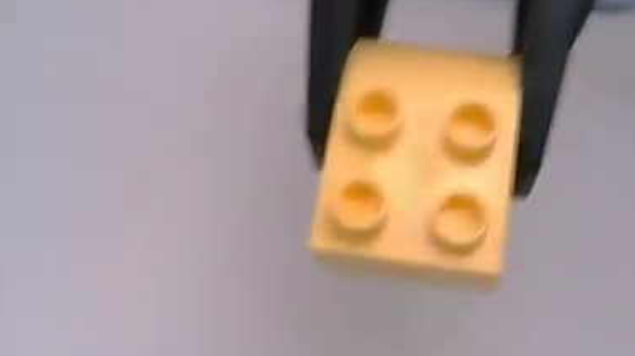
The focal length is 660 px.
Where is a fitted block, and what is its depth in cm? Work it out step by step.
Pixel: (415, 196)
Opposite edges: (328, 146), (514, 172)
Size in pixels = sqrt((514 - 328)^2 + (172 - 146)^2) = 188 px
Real size: about 3.1 cm
Depth = focal length * real size / size in pixels = 660 * 3.1 / 188 = 10.9 cm
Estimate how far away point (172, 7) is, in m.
0.43
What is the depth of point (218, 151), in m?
0.35
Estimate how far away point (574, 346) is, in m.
0.30
